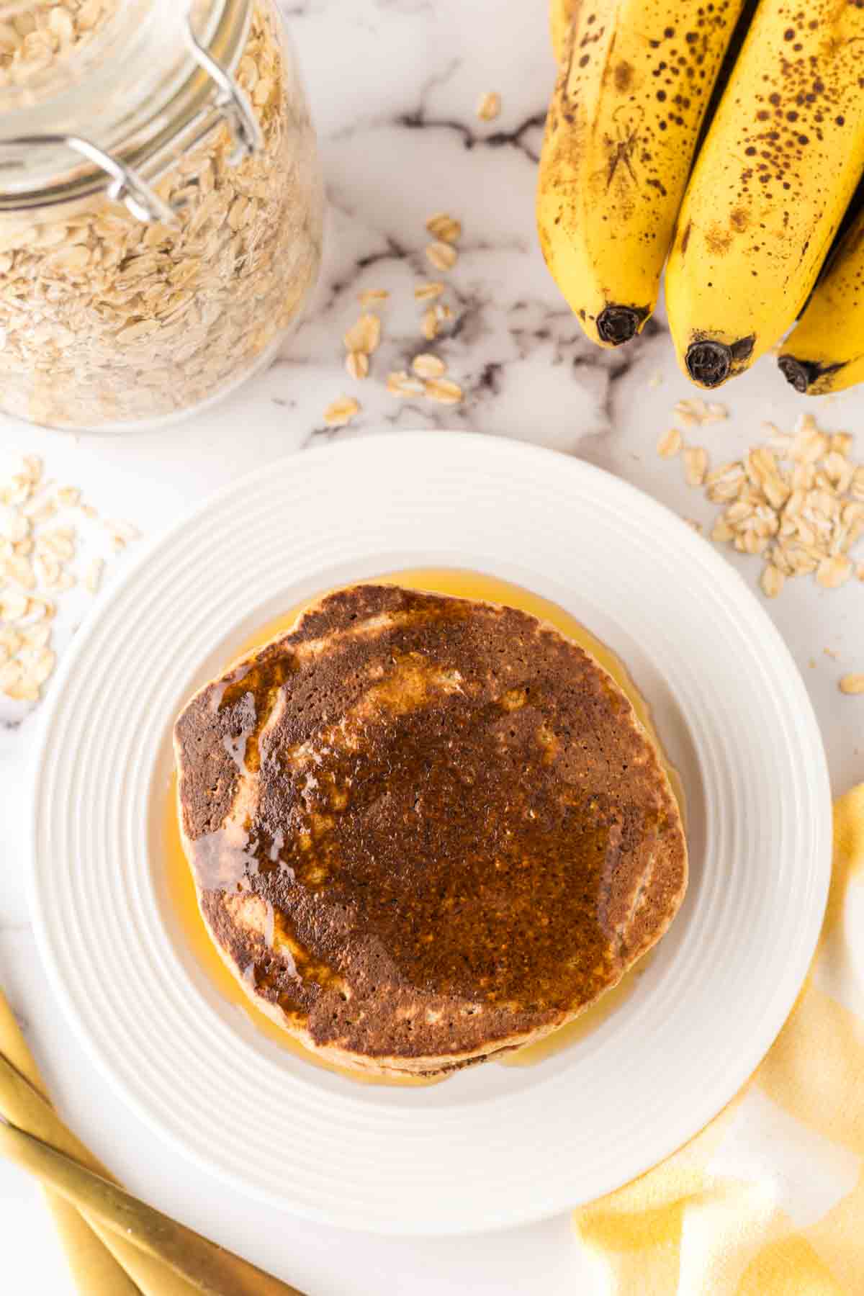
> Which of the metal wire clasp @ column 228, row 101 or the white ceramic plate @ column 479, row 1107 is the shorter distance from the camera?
The metal wire clasp is closer to the camera.
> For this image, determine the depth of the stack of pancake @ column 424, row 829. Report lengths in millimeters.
It's about 514 millimeters away.
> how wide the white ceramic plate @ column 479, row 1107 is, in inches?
Just about 8.7 inches.
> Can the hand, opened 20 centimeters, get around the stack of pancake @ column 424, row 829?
Yes.
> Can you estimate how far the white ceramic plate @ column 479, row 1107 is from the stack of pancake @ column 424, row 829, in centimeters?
Somewhere around 8.5 centimeters.
